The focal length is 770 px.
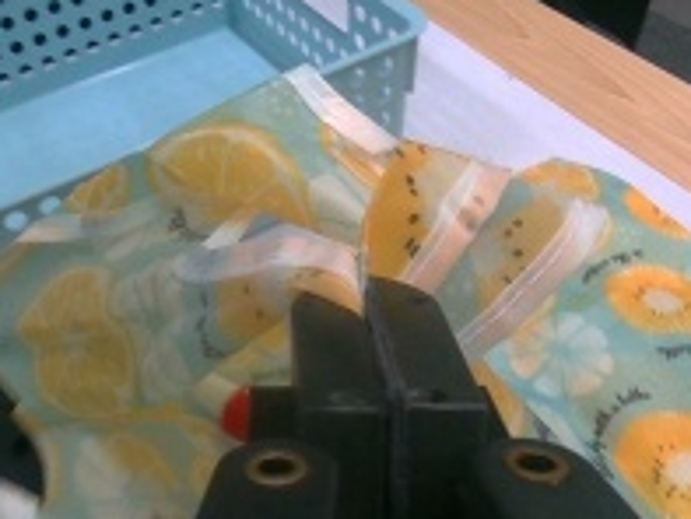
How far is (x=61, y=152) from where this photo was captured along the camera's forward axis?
0.438 metres

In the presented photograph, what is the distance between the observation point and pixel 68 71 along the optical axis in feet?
1.576

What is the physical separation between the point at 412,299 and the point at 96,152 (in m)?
0.363

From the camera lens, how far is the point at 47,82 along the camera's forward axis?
477 mm

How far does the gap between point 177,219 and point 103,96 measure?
333mm

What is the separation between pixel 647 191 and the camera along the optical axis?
39.3cm

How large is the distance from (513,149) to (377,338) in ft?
1.137

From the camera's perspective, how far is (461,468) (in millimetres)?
79

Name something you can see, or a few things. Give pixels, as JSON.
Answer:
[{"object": "printed material", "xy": [671, 461]}]

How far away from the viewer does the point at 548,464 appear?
0.073 m

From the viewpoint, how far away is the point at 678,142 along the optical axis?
0.452 m

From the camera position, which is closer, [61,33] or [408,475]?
[408,475]

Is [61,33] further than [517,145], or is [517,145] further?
[61,33]

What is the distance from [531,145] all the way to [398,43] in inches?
4.55

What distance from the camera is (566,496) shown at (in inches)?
2.66

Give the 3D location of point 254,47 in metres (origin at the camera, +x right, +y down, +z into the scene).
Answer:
(-0.061, -0.139, 0.507)

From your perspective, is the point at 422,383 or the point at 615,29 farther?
the point at 615,29

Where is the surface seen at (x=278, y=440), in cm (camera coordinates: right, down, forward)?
(-0.7, 1.8, 7.4)
